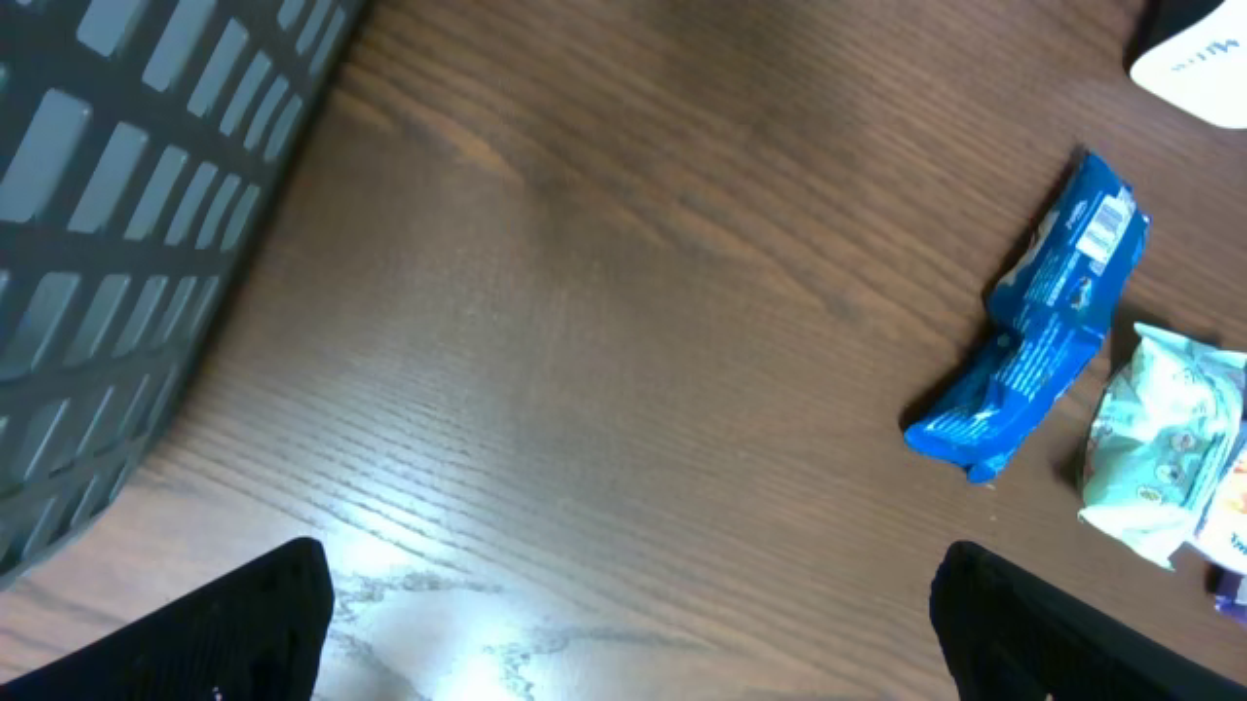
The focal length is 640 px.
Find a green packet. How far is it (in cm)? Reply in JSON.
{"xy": [1171, 405], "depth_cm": 32.0}
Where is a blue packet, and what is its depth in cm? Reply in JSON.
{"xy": [1055, 298], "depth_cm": 29.7}
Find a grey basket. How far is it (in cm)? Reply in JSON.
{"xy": [162, 88], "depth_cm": 16.5}
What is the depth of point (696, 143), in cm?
30.1
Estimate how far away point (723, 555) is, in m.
0.318
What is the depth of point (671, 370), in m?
0.307
